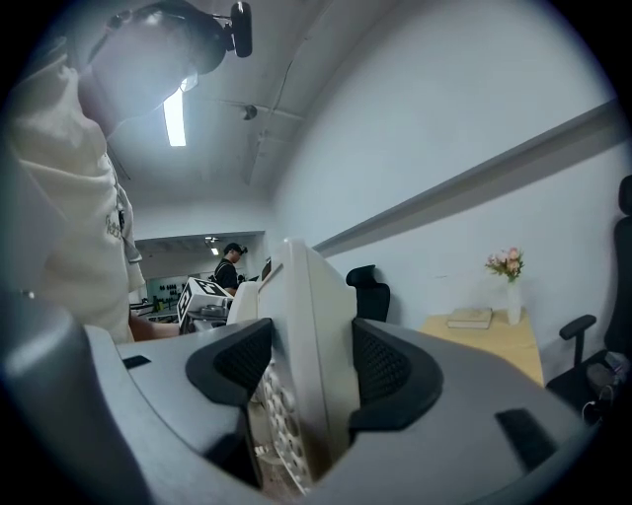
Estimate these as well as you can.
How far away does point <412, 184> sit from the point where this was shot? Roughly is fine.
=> 82 cm
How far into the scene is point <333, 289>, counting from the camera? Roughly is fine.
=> 9 cm
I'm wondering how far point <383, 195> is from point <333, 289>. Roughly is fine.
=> 114 cm
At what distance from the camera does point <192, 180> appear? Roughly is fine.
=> 252 cm
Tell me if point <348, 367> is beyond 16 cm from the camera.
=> no
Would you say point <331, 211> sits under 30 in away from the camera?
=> no
